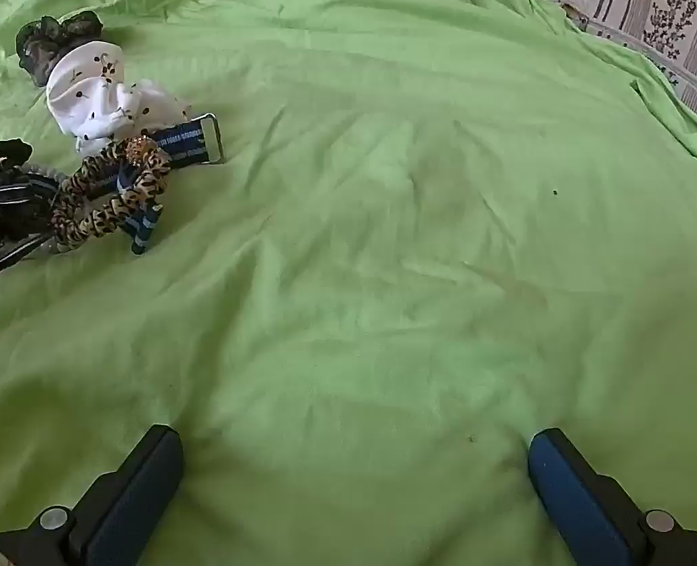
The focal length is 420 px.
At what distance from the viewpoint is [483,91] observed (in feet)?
0.77

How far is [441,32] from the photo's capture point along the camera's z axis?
0.29 meters

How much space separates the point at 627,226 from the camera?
0.530 ft

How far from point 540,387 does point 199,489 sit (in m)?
0.10

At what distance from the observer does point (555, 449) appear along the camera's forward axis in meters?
0.09

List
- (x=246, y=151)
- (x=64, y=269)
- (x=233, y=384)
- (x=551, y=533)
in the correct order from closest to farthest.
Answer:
(x=551, y=533)
(x=233, y=384)
(x=64, y=269)
(x=246, y=151)

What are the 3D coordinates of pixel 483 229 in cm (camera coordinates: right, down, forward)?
(5.2, -2.1, 15.3)

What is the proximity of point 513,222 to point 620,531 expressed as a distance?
0.12 metres

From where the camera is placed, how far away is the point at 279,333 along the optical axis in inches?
4.77

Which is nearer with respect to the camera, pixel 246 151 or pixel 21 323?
pixel 21 323

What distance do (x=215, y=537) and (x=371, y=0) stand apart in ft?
1.24

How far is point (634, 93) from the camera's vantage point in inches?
10.56

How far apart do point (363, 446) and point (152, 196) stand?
116mm

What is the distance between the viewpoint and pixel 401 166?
0.581ft

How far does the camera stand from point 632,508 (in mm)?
61

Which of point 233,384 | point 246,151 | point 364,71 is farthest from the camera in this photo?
point 364,71

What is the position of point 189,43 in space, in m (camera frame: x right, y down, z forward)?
(-0.141, -0.216, 0.309)

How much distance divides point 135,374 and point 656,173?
0.913 ft

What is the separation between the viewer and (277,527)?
0.08 meters

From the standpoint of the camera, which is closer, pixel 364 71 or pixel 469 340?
pixel 469 340

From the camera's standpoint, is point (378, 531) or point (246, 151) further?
point (246, 151)

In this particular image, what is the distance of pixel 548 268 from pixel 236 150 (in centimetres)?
14.7

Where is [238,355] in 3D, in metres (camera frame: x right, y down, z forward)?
(-0.032, 0.021, 0.116)
